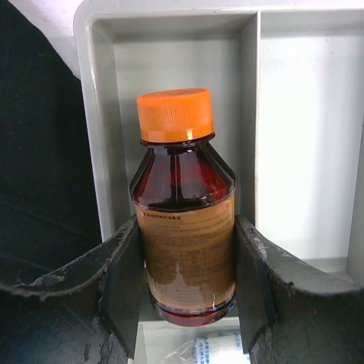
Compute the distance between the fingertips and the amber bottle at pixel (185, 229). Measure in centimetres. A rough figure will do. Leave out the unit.
Answer: 4
How far is it, along the gripper's heading, from the fingertips to the black cloth at pixel (14, 152) in centimetres? A rough figure will do. Leave out the unit.
Answer: 2
Tell me the sideways distance I'd have to cover to line up with the shallow grey divided tray at pixel (91, 114). Measure in centimetres. A rough figure will do. Leave out the unit. Use signs: + is left.
Answer: 4
Do you know how far the fingertips are from the orange cap at pixel (174, 114) in centimetres? A rough figure will do. Leave out the unit.
Answer: 6
Lateral shift needed to align the end effector with the black cloth at pixel (14, 152) in centimetres? A rough figure will do. Leave out the unit. Positive means left.
Answer: 8
